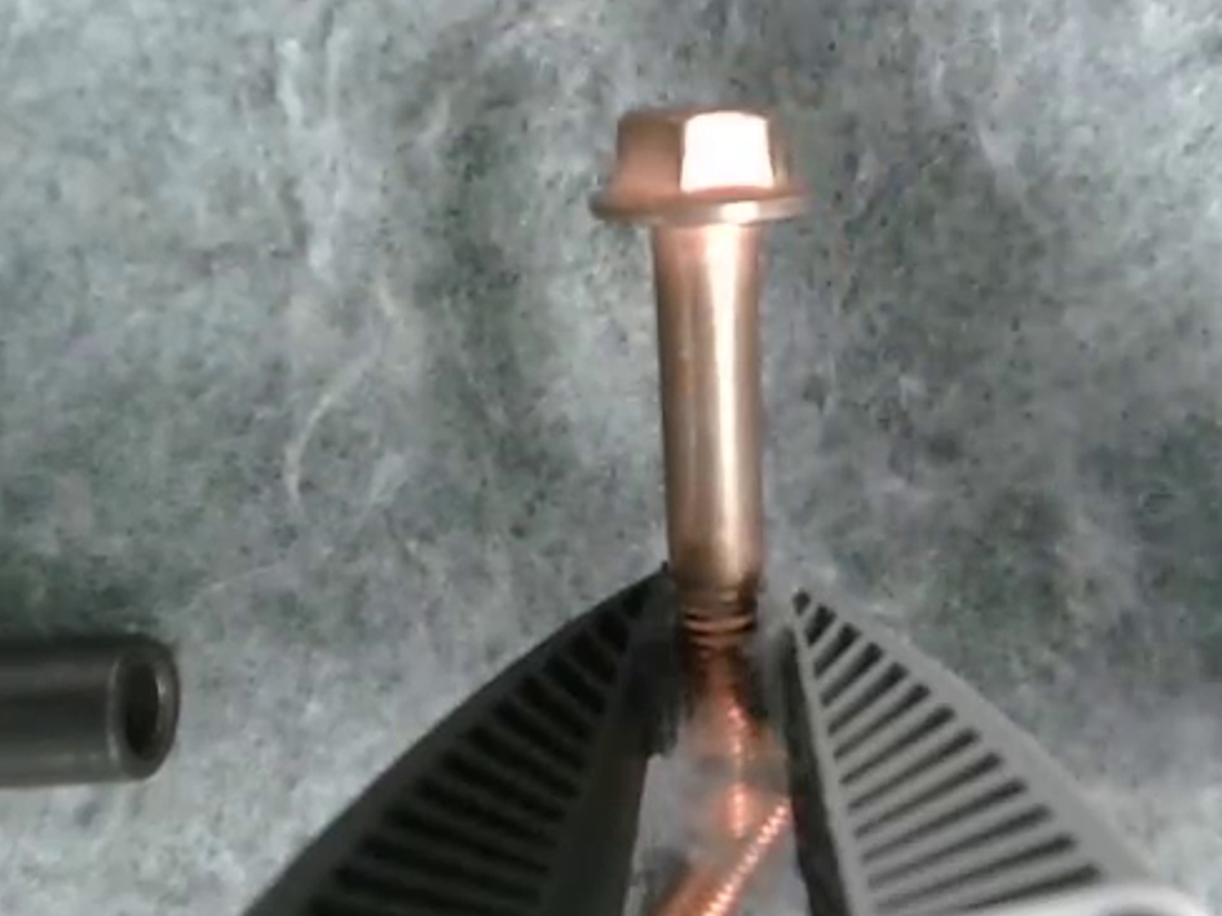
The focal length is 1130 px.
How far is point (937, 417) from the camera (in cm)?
14.9
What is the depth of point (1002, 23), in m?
0.145
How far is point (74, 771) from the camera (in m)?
0.135
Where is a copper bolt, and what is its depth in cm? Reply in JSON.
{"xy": [711, 395], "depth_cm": 10.5}
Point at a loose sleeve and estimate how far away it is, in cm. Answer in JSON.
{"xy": [56, 708], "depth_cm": 13.3}
